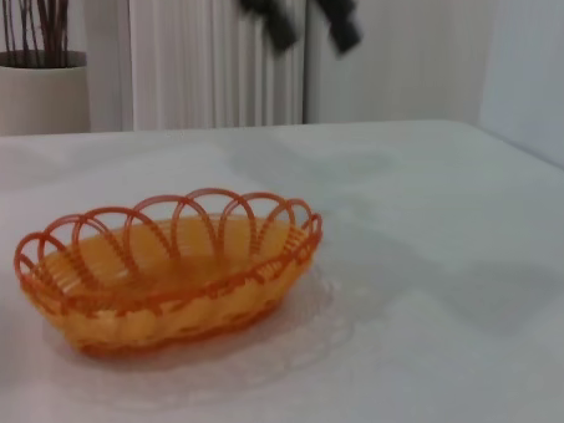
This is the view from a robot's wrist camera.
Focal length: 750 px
- estimated depth of the potted plant @ x=36, y=87: 239 centimeters.
- point x=55, y=56 distance to camera: 247 centimeters.
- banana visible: No.
